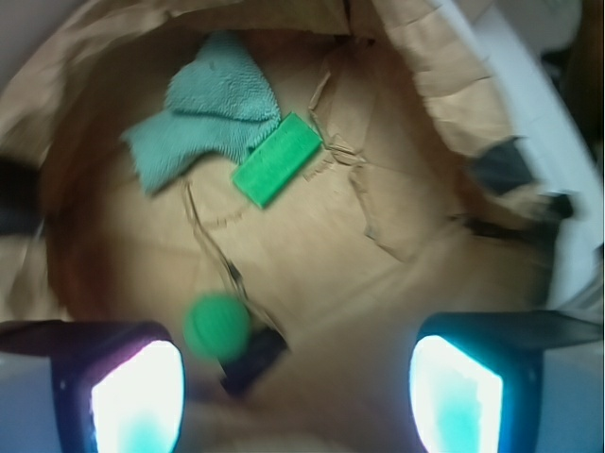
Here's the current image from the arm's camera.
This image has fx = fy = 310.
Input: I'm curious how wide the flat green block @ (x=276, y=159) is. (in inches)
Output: 1.2in
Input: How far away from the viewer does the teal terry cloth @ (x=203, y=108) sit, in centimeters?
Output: 18.9cm
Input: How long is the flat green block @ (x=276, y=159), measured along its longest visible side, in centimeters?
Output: 6.3cm
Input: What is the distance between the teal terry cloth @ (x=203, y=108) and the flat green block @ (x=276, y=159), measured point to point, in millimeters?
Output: 55mm
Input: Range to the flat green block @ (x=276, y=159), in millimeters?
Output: 204mm
